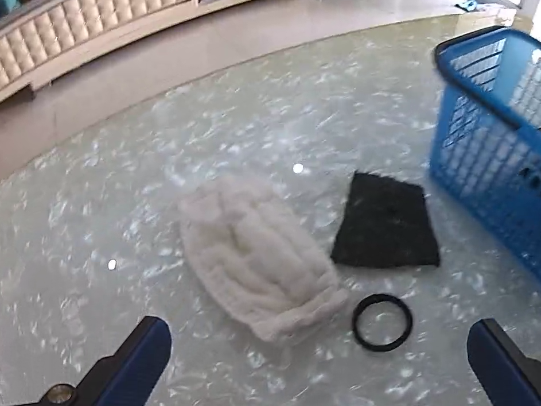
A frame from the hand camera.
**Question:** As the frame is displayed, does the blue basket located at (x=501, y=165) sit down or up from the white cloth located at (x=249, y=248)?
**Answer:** up

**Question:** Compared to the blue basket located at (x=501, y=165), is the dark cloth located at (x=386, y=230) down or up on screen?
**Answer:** down

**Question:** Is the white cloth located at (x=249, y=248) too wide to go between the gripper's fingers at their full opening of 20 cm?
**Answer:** no

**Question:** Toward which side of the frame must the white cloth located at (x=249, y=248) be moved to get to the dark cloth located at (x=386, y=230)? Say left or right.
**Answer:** right

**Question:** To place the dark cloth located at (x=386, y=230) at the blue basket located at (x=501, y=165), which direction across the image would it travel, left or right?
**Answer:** right

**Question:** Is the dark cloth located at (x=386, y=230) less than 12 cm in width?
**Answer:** yes

